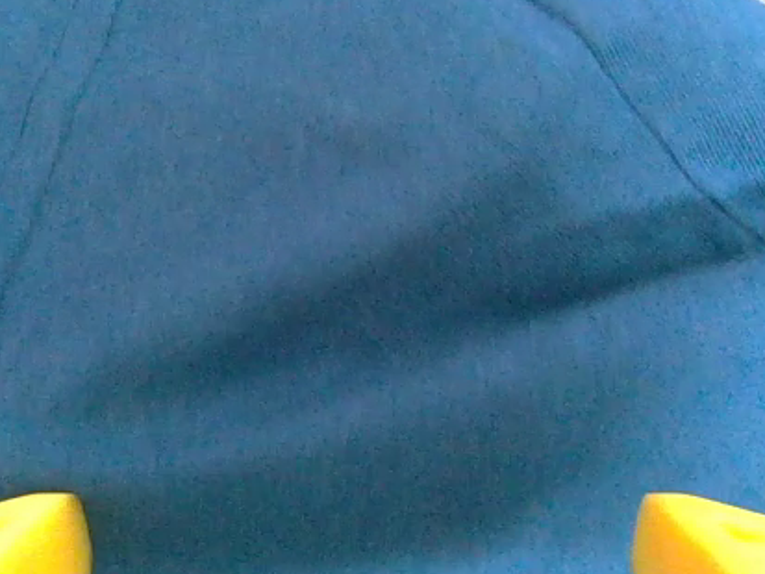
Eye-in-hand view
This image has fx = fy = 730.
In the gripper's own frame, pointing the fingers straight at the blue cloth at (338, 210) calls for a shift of 0.4 cm left and 3.0 cm up.
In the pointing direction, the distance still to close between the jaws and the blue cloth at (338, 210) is 3.6 cm.
